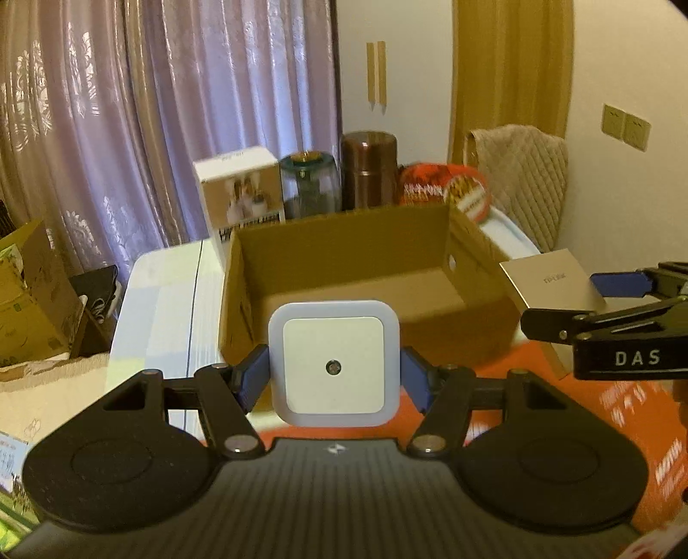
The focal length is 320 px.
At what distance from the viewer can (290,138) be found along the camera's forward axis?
4.351 ft

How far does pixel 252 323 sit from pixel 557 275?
370 mm

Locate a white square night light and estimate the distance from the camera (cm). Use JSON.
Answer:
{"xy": [333, 366], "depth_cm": 13.7}

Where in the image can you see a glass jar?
[308,185]

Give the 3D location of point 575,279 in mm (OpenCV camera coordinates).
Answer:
(178, 5, 189)

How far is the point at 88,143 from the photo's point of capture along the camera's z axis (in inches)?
39.59

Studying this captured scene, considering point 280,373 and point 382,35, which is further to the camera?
point 382,35

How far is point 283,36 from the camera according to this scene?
103.1 cm

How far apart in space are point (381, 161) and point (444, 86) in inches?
12.17

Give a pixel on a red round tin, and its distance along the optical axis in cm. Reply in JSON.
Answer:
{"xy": [452, 189], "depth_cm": 61.5}

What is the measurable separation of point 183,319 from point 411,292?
364 millimetres

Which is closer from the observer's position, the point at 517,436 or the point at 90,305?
the point at 517,436

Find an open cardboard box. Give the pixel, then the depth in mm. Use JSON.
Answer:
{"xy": [344, 258], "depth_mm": 484}

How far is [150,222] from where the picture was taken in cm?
133.6

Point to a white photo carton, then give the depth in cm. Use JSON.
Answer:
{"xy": [239, 189], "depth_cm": 47.9}

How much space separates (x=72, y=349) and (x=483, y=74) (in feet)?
4.794

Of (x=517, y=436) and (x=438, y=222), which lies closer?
(x=517, y=436)

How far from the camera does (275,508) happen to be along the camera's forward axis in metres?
0.042

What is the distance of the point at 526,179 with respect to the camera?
736 millimetres

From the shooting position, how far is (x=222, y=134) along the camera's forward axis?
124.8cm

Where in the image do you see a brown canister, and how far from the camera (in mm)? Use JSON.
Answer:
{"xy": [370, 170], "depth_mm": 558}

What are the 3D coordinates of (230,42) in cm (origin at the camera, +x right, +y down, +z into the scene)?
(-42.6, -92.8, 99.2)

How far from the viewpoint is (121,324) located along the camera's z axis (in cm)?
45.0
